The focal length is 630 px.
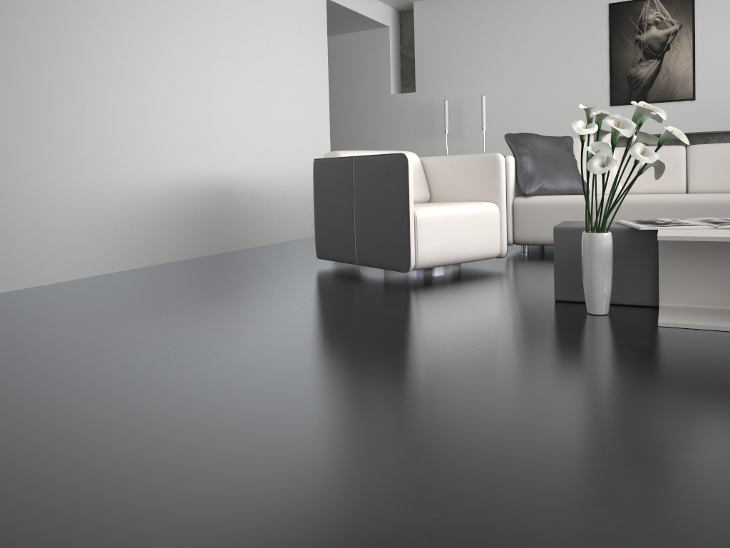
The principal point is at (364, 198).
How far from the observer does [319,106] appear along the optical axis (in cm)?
592

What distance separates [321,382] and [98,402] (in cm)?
56

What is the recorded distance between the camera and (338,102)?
764cm

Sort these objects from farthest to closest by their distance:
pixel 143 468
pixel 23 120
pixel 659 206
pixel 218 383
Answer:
pixel 659 206, pixel 23 120, pixel 218 383, pixel 143 468

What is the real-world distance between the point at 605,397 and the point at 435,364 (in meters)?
0.48

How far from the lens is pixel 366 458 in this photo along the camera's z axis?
1.22m

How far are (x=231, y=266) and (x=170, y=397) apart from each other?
239 cm

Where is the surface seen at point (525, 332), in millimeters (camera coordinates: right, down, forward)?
(547, 457, 2136)

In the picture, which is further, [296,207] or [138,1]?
[296,207]

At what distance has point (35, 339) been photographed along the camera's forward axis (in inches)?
87.7

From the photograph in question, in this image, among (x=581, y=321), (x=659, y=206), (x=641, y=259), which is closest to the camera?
(x=581, y=321)

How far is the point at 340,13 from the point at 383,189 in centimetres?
384

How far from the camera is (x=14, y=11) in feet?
10.8

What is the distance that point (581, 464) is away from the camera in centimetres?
117

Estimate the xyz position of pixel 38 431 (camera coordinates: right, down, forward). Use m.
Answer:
(-0.73, 0.52, 1.40)

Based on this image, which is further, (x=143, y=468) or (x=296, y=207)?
(x=296, y=207)

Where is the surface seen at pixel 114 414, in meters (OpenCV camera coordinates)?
(-0.59, 0.51, 1.49)

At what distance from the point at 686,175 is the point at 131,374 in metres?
3.85

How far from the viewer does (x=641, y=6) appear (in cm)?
602

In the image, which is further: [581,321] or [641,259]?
[641,259]

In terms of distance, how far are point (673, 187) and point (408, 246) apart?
2211 millimetres

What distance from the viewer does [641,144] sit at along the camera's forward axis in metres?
2.11

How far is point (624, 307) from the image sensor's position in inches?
98.1
